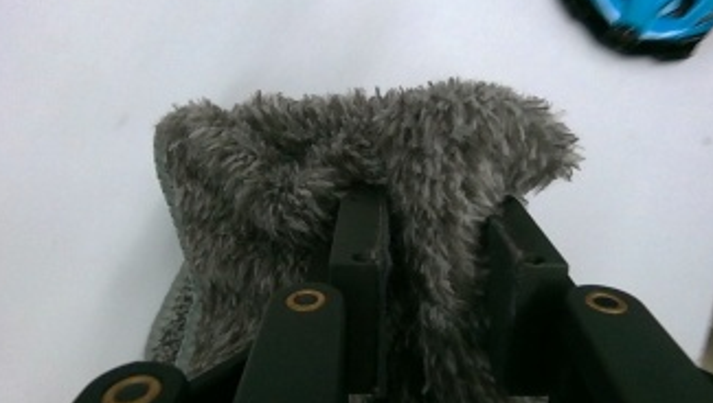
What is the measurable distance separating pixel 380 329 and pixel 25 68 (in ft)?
0.686

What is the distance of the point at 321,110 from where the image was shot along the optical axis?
0.317 feet

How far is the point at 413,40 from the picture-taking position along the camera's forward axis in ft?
0.687

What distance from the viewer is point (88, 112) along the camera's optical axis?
203 millimetres

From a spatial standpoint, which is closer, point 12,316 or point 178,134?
point 178,134

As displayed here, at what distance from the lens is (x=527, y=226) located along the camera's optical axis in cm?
8.0

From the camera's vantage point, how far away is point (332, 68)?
20.7cm

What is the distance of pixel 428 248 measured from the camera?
0.085 meters

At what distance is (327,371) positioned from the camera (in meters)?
0.054

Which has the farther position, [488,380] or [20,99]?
[20,99]

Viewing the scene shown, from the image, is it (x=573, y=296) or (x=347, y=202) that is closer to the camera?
(x=573, y=296)

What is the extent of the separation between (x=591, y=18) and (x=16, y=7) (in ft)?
0.826

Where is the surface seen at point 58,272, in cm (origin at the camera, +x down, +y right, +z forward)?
(2.8, -11.6, 19.2)

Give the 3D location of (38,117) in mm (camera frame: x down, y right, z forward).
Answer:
(-35, -131, 203)

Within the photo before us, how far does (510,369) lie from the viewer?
7.4cm

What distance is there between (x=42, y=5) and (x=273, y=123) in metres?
0.178

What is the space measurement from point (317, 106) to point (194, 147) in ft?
0.089

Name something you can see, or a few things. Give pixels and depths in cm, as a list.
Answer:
- fur (380, 169): 9.2 cm
